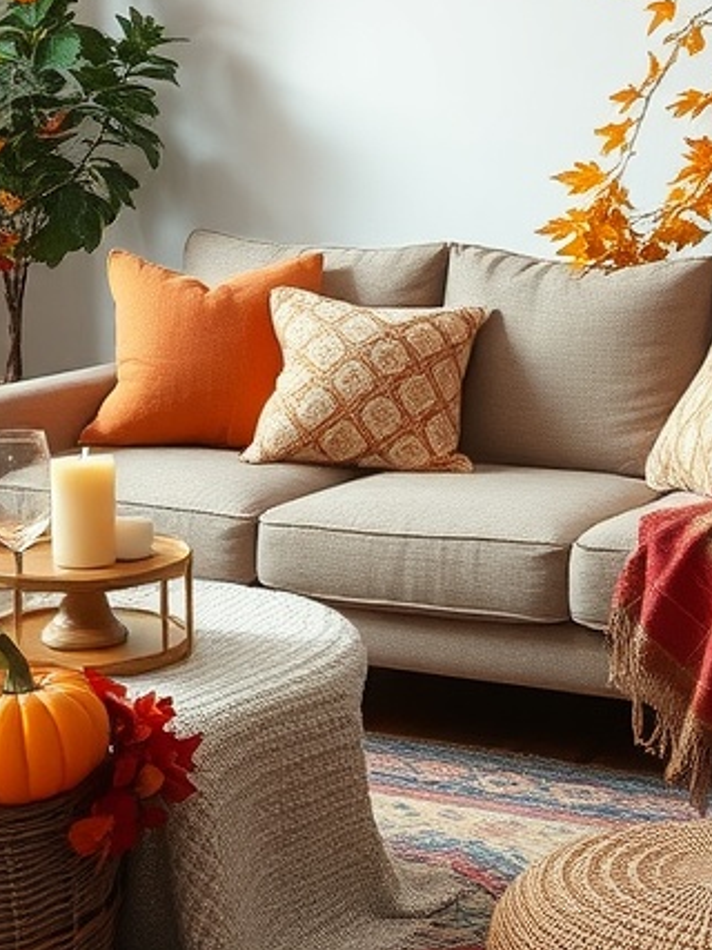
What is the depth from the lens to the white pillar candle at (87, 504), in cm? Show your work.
Edge pixels: (84, 452), (82, 570)
Physical size parallel to the image plane ≈ 15.6 cm
Size in the image = √((84 - 82)² + (570 - 452)²) = 118 px
Focal length ≈ 2070 px
Depth = focal length · physical size / size in the image = 2070 · 15.6 / 118 = 273.7 cm
